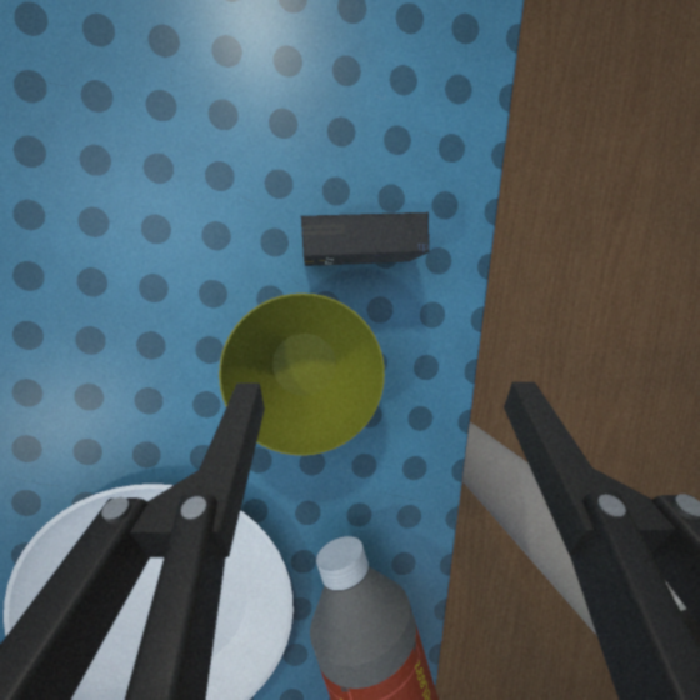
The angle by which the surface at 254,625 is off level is 23°.
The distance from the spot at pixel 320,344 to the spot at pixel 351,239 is 2.9 in.
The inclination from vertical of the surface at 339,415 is 30°.
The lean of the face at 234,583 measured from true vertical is 90°.
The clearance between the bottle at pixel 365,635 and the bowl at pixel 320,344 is 2.8 in.
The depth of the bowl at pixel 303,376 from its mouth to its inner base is 1.6 in.
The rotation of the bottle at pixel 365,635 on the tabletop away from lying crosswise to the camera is 74°.
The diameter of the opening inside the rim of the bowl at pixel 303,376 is 3.5 in.
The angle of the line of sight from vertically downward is 9°.
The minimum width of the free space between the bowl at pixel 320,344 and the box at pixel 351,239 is 0.8 in.
